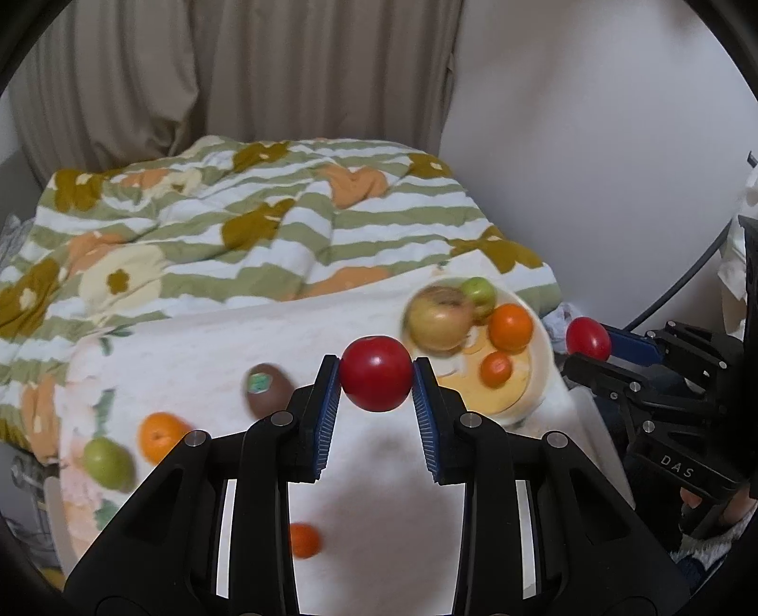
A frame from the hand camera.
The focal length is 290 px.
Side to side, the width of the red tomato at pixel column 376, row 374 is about 29 mm.
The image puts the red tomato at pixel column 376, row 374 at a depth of 106 mm.
